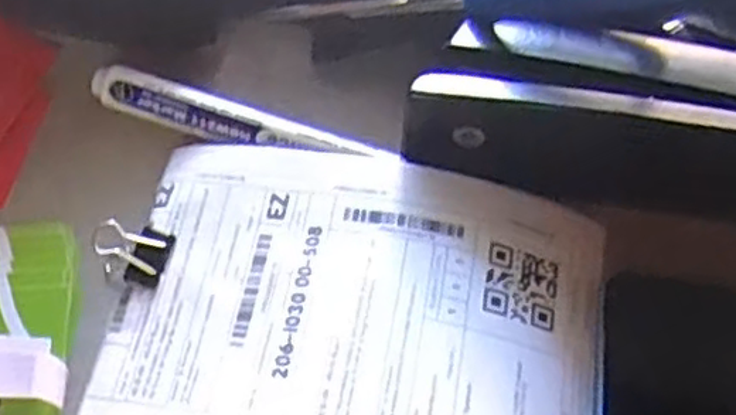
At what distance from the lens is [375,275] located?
0.26 metres

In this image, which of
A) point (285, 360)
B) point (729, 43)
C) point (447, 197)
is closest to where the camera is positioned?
point (285, 360)

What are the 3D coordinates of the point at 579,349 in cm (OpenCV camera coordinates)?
(6.5, 4.4, 26.7)

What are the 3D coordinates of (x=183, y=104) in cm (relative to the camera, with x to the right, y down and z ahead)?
(-6.4, -3.6, 30.1)

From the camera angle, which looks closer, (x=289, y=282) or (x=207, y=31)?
(x=289, y=282)

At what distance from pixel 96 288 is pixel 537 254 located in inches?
5.63

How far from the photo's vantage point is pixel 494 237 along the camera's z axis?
27.6 cm

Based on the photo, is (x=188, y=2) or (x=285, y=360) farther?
(x=188, y=2)

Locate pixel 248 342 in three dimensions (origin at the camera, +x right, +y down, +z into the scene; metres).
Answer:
(-0.036, 0.040, 0.259)

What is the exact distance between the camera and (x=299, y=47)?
0.33 m

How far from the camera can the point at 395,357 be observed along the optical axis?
0.25 meters

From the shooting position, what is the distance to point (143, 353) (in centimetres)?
26.2

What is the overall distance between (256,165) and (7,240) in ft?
0.28

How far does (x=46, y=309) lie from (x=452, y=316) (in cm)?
12.6

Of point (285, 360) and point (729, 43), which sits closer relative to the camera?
point (285, 360)

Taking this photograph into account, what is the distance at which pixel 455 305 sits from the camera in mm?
262

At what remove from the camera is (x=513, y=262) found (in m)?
0.27

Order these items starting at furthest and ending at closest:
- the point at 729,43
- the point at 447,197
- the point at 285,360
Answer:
the point at 729,43 → the point at 447,197 → the point at 285,360

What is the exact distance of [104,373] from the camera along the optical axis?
10.23 inches

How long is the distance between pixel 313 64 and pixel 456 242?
0.10 metres

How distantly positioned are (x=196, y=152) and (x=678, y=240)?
0.17 metres

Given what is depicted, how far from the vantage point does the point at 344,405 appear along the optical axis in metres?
0.24

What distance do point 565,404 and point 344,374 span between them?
6.6cm
